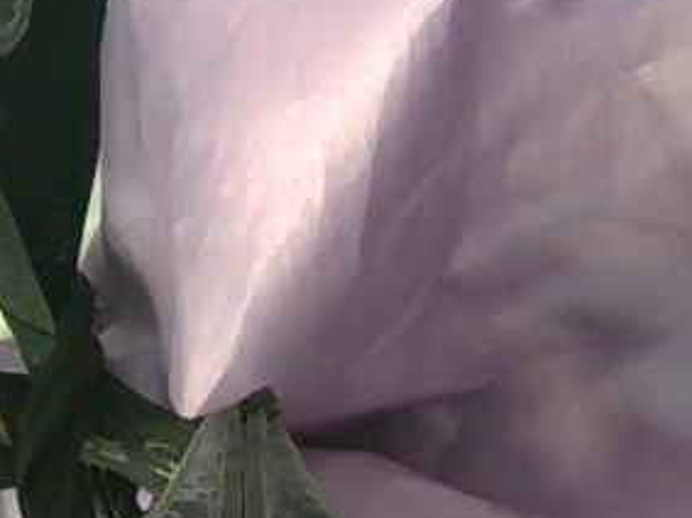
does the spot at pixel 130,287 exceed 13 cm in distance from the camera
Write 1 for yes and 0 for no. 1
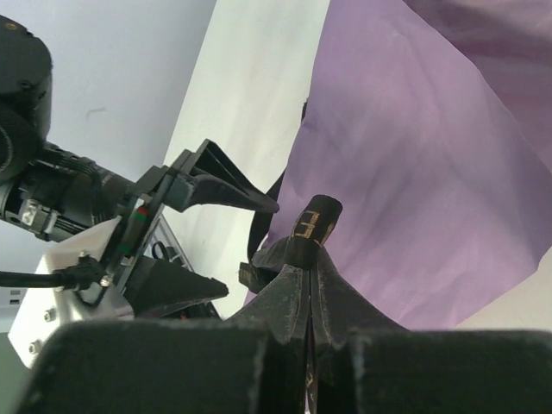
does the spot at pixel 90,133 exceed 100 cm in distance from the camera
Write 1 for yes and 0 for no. 0
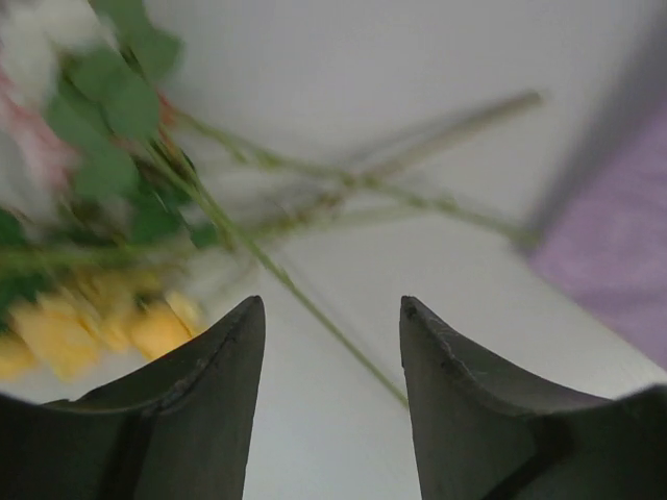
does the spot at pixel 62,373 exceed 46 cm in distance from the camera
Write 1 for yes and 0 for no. 0
